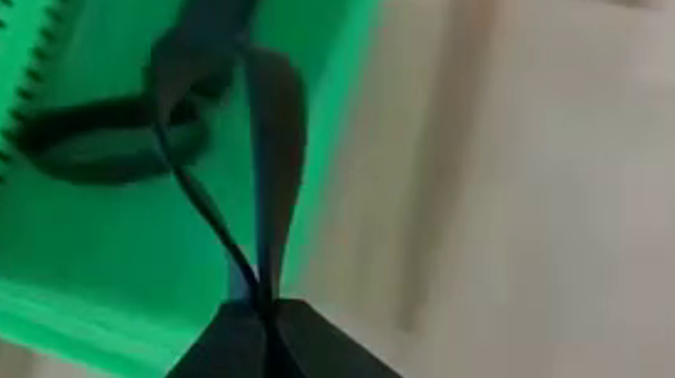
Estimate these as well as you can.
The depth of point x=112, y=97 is 250 mm.
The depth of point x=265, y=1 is 255 mm.
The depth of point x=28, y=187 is 243 mm.
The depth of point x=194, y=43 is 238 mm.
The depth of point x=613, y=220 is 243 mm.
